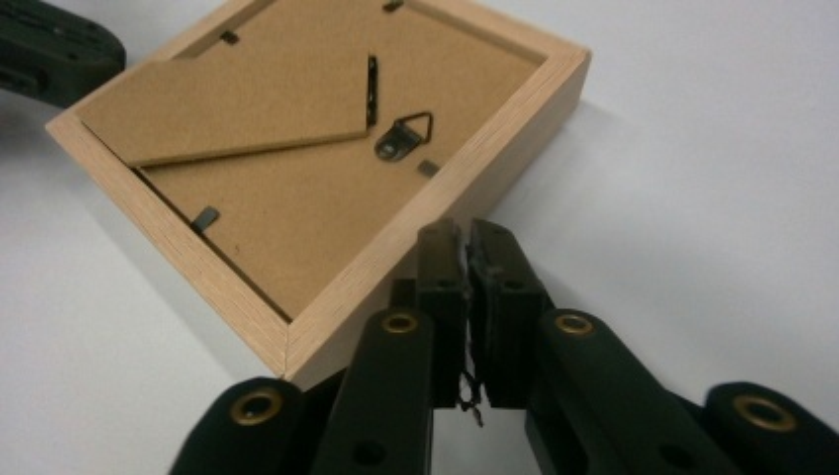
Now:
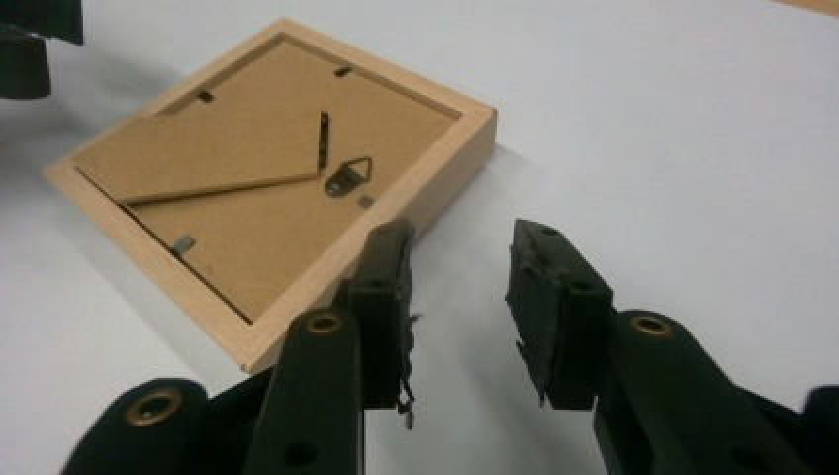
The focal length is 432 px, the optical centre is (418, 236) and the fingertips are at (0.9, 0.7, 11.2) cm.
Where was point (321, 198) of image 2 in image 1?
[371, 163]
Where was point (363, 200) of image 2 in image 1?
[423, 166]
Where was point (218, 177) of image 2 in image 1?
[246, 135]
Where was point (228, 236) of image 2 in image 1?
[259, 209]
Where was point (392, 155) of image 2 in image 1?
[458, 109]
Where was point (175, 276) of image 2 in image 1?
[196, 257]
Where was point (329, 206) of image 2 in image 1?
[381, 173]
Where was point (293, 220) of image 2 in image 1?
[338, 190]
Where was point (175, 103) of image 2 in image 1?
[194, 45]
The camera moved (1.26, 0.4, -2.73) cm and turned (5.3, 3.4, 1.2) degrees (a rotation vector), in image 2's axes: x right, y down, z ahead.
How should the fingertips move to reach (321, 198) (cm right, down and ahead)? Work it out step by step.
Same point in image 1: (371, 163)
Lens distortion: small
Without the rotation = (371, 163) rotated by (-5.3, -3.4, -1.2) degrees = (344, 204)
Parallax in x = 344 - 321 = 23 px
Pixels from centre = 344 - 418 = -74 px
Depth = (focal length * move right - pixels from centre * move ahead) / parallax = (432 * 1.26 - (-74) * (-2.73)) / 23 = (544.32 - 202.02) / 23 = 342.3 / 23 = 14.9 cm
Right of the camera = (x - centre x) * depth / focal length = (321 - 418) * 14.9 / 432 = -3.3 cm
Down from the camera = (y - centre y) * depth / focal length = (198 - 236) * 14.9 / 432 = -1.3 cm
From the fingertips = (right, down, depth) - fingertips = (-3.3, -1.3, 14.9) - (0.9, 0.7, 11.2) = (-4.2, -2.0, 3.7) cm
Between the fingers? no
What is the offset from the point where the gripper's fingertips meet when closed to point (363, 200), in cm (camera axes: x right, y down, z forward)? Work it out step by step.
Same point in image 1: (423, 166)
Lens distortion: small
Without the rotation = (423, 166) rotated by (-5.3, -3.4, -1.2) degrees = (396, 207)
Parallax in x = 396 - 363 = 33 px
Pixels from centre = 396 - 418 = -22 px
Depth = (focal length * move right - pixels from centre * move ahead) / parallax = (432 * 1.26 - (-22) * (-2.73)) / 33 = (544.32 - 60.06) / 33 = 484.26 / 33 = 14.7 cm
Right of the camera = (x - centre x) * depth / focal length = (363 - 418) * 14.7 / 432 = -1.9 cm
Down from the camera = (y - centre y) * depth / focal length = (200 - 236) * 14.7 / 432 = -1.2 cm
From the fingertips = (right, down, depth) - fingertips = (-1.9, -1.2, 14.7) - (0.9, 0.7, 11.2) = (-2.8, -1.9, 3.5) cm
Between the fingers? no
